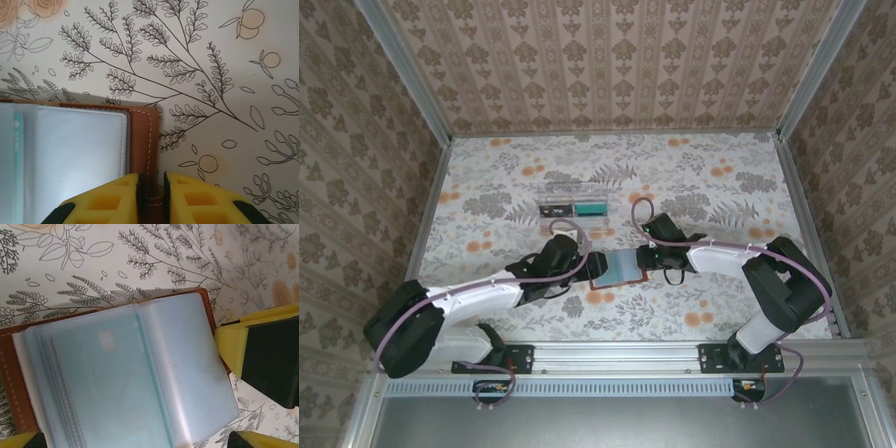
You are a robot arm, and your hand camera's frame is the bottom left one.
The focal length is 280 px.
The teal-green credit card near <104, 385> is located 6 centimeters from the end effector's fingertips.
